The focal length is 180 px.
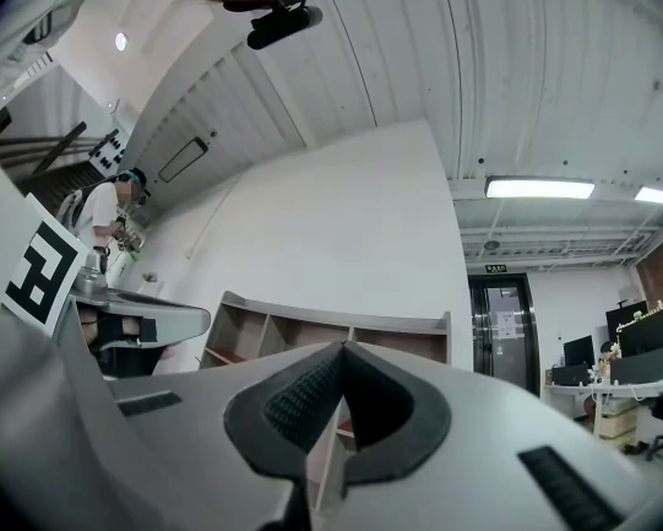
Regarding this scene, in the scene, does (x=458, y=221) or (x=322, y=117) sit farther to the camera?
(x=458, y=221)

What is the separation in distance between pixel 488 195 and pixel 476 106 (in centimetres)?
76.1

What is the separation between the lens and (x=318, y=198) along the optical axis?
1.084 m

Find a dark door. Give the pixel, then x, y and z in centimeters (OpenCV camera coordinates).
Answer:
(505,321), at (283.4, 100.0, 228.0)

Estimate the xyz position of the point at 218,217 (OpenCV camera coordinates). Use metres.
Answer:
(-1.058, -0.428, 1.557)

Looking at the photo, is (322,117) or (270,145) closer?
(322,117)

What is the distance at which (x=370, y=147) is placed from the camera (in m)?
1.166

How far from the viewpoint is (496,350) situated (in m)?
2.171

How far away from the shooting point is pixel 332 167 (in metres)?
1.204

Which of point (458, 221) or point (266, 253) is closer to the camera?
point (266, 253)

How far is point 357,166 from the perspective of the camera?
3.613ft

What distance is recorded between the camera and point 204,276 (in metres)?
1.182

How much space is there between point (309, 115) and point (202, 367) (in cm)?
193.8

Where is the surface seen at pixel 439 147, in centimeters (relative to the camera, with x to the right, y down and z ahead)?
(99.1, -108.0, 134.6)

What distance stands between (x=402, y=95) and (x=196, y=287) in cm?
212.1

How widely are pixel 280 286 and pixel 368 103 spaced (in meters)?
1.552

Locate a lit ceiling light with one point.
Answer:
[539, 188]

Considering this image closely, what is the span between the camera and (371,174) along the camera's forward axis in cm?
100.2

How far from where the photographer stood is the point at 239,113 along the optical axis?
1410 millimetres
